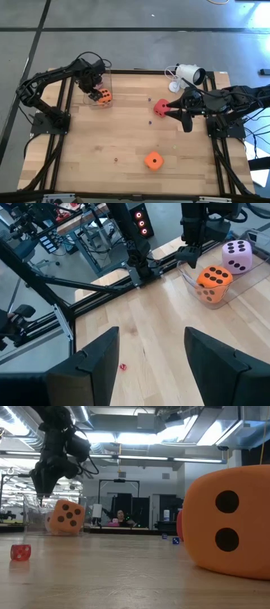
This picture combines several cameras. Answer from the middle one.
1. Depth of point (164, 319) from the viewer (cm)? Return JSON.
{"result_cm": 59.4}
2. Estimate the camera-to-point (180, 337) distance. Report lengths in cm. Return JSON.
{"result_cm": 53.3}
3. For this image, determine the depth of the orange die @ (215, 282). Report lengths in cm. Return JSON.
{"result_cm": 50.3}
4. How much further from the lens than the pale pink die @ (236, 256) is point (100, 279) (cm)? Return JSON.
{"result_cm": 32.0}
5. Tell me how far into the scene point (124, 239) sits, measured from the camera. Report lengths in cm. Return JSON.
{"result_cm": 61.2}
